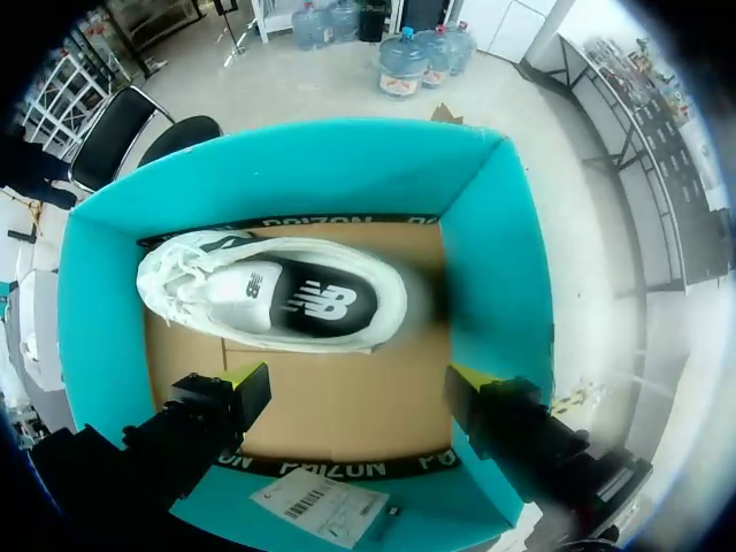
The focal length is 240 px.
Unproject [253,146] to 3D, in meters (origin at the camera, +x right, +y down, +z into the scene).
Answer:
(-0.064, -0.080, 0.120)

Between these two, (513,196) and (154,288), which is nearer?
(513,196)

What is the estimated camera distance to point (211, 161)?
0.411ft

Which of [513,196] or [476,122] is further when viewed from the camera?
[476,122]

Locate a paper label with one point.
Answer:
[323,506]

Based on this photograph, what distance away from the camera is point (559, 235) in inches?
43.20

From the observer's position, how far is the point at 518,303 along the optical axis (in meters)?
0.132

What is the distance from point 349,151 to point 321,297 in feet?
0.382

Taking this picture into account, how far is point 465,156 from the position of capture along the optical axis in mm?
136

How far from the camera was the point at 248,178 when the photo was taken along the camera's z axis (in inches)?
6.15

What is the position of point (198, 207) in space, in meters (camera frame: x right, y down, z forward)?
(-0.152, -0.067, 0.185)

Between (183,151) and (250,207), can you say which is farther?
(250,207)

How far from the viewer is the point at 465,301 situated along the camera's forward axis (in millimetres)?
211

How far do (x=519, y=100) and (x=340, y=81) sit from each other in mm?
1438

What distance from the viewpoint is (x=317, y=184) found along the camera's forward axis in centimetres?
17.6

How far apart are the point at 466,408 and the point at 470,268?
14.2 centimetres

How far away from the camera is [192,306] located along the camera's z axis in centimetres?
14.9

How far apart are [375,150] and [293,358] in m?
0.205
